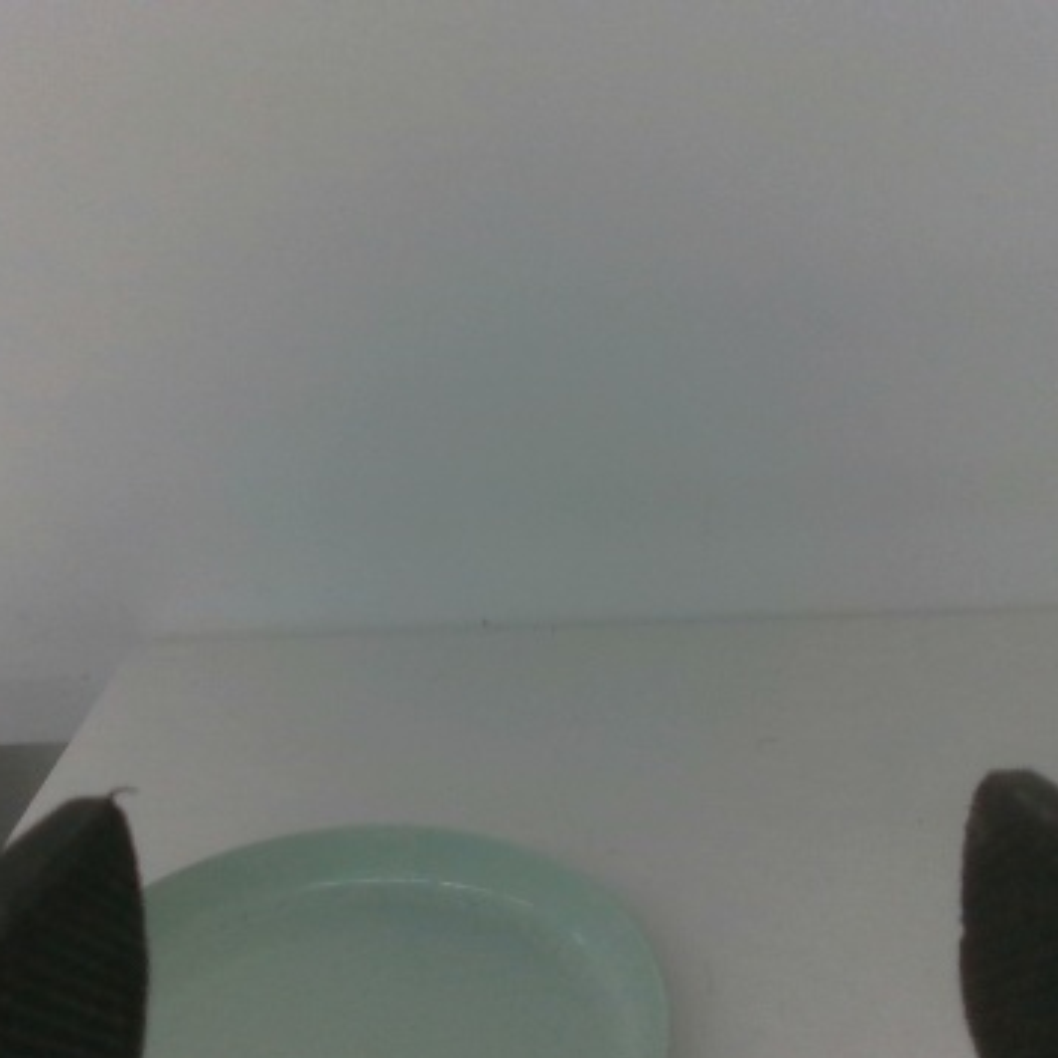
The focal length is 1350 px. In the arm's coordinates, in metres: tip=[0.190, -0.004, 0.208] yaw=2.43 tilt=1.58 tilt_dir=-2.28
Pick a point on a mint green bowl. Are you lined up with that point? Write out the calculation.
Mint green bowl: at (406, 961)
Going straight down, the gripper lands: below the image
Error right in the image ≈ -0.042 m
Error up in the image ≈ 0.243 m
Image right, in the arm's axes = (cos(yaw), sin(yaw)) = (cos(2.43), sin(2.43)) = (-0.757, 0.653)
Image up, in the arm's axes = (-sin(yaw), cos(yaw)) = (-0.653, -0.757)
Move = error right × image right + error up × image up = -0.042 × (-0.757, 0.653) + 0.243 × (-0.653, -0.757) = (-0.127, -0.211) m
New position = tip + move = (0.190, -0.004) + (-0.127, -0.211) = (0.063, -0.215) m
Length of the move = √((-0.127)² + (-0.211)²) = 0.246 m
Lined up (within 0.02 m)? 0.246 ≥ 0.02, so no
